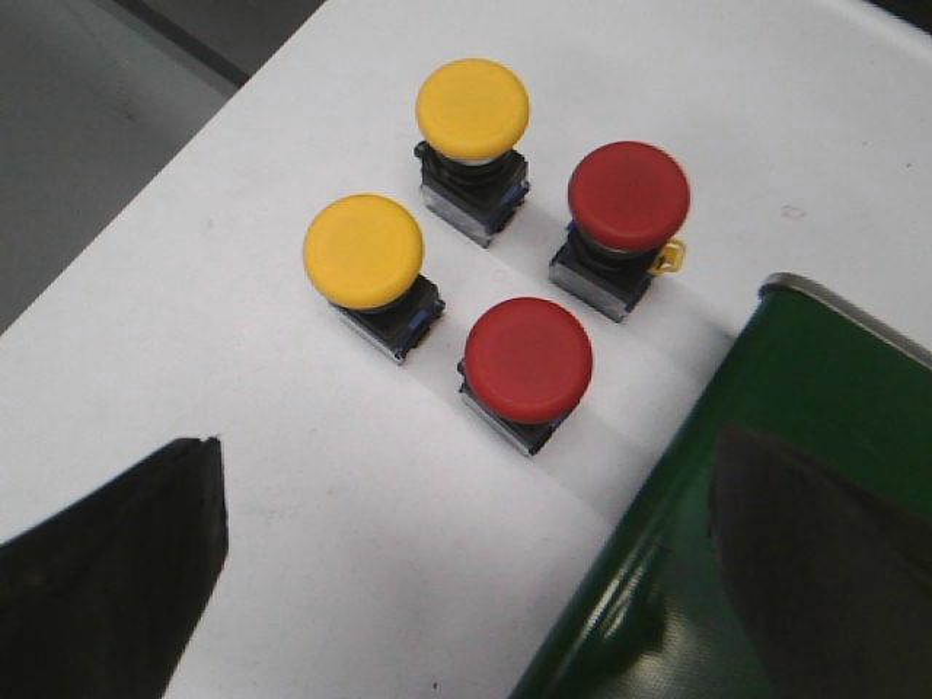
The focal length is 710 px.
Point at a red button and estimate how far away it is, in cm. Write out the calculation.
Pixel: (529, 350)
Endpoints: (465, 349), (590, 370)
Apparent span = √((590 − 465)² + (370 − 349)²) = 127 px
Real span ≈ 3.7 cm
Depth = focal length × real span ÷ apparent span = 710 × 3.7 ÷ 127 = 20.7 cm
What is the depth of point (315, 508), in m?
0.271
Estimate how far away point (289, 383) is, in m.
0.286
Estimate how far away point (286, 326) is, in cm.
29.4
